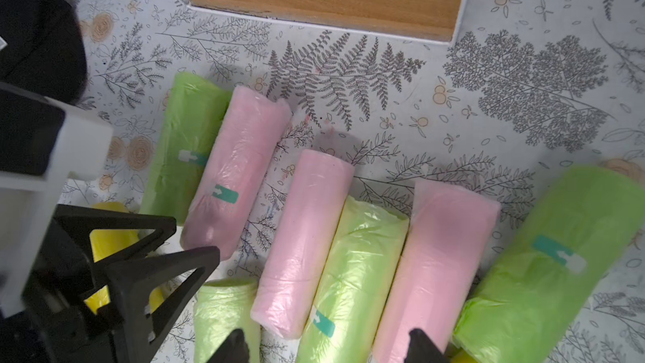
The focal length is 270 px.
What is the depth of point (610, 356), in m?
0.196
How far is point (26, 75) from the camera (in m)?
0.344
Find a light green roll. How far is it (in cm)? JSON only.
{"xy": [352, 295], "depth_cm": 19.9}
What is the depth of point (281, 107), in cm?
24.8
